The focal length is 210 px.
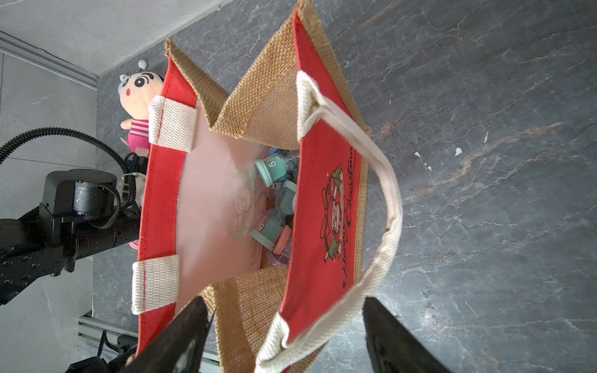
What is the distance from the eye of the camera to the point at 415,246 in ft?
0.984

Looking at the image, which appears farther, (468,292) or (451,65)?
(451,65)

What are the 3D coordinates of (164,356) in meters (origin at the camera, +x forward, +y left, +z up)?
(0.072, 0.043, -0.055)

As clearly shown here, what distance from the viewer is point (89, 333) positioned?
0.608m

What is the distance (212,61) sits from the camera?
1.571 feet

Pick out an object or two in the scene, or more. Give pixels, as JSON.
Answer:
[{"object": "red panel", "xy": [322, 200]}]

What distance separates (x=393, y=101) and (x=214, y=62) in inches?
15.35

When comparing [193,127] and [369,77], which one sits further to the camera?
[369,77]

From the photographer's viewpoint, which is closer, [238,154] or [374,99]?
[238,154]

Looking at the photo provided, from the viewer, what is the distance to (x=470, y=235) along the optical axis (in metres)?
0.275

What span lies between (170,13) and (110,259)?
2.089ft

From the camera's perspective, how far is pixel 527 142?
0.259 meters

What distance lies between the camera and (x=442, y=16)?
0.997 feet

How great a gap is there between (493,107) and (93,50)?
0.961 meters

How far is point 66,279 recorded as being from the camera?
61.7 centimetres

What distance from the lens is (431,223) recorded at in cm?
29.4

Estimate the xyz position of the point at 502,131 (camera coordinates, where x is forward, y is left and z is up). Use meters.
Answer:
(0.269, -0.276, 0.067)

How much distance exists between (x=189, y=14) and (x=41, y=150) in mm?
567
